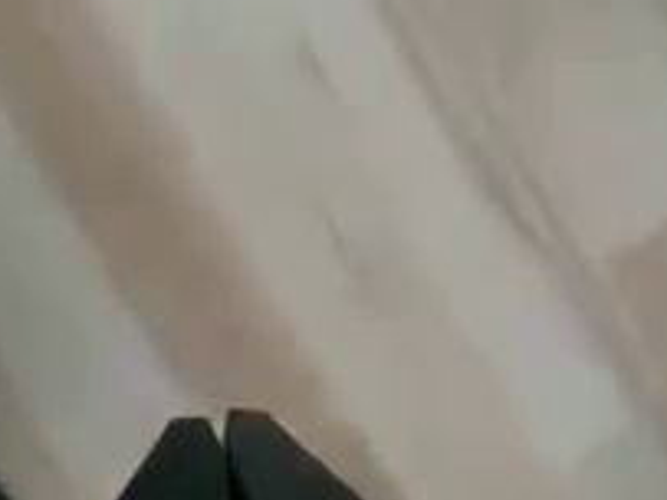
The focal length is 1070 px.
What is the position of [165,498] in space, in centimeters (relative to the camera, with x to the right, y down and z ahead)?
(-1.3, 1.9, 8.2)

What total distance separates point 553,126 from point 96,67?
13.8cm

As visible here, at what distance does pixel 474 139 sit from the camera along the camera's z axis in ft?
1.104

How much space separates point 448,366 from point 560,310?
3.8 centimetres

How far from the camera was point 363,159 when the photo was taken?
332 millimetres

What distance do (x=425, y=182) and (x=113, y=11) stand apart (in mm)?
107

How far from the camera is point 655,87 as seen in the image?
341 millimetres

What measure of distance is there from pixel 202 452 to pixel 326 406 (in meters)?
0.251

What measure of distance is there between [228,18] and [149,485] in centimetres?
25.0

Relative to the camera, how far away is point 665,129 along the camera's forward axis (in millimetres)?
344

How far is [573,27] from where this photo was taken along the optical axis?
335 mm

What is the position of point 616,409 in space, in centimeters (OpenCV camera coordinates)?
(8.5, 5.0, 35.7)

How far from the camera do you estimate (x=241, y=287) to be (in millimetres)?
331

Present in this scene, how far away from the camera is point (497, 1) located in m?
0.331

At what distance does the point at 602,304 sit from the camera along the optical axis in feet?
1.153

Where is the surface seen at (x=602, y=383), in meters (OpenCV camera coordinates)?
(0.081, 0.042, 0.355)

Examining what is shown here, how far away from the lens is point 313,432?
342mm

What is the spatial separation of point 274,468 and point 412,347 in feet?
0.835
